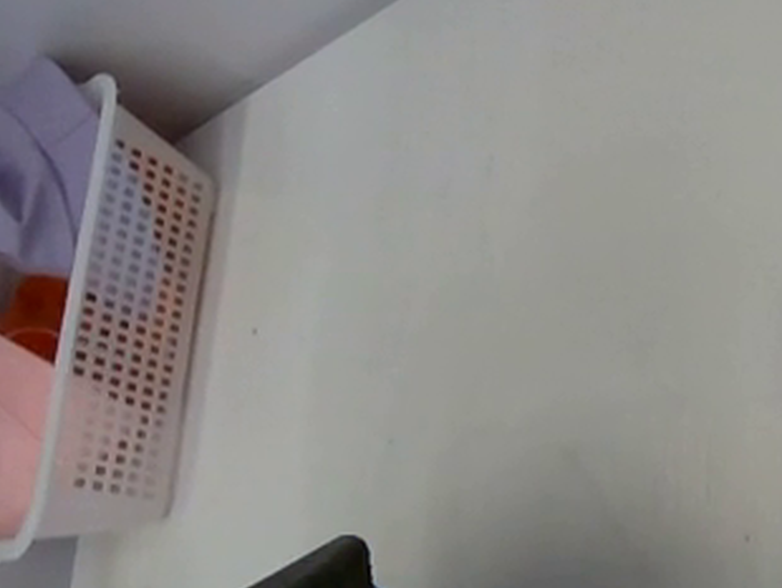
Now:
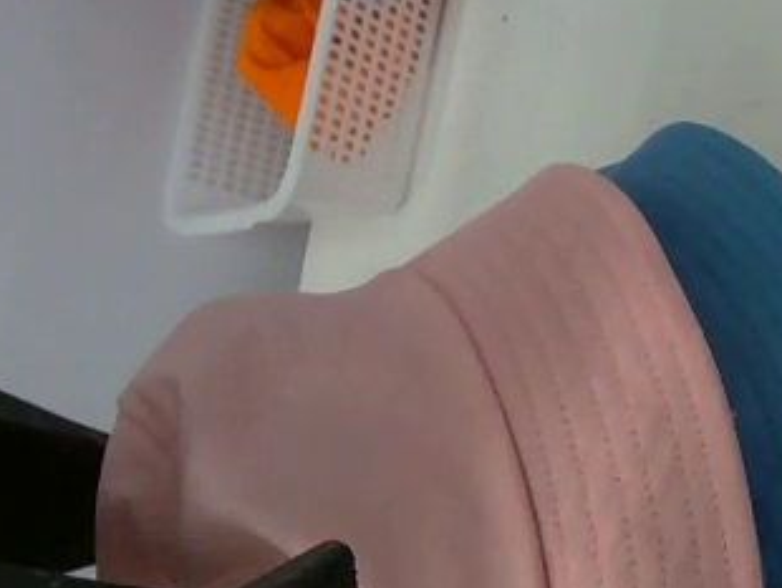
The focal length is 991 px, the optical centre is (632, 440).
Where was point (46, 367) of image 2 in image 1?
out of view
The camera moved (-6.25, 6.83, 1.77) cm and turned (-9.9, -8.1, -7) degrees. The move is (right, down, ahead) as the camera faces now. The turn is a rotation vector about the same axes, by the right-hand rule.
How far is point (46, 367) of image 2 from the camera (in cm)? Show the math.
Same point in image 1: out of view, so can't triangulate
Estimated depth ~ 78.3 cm
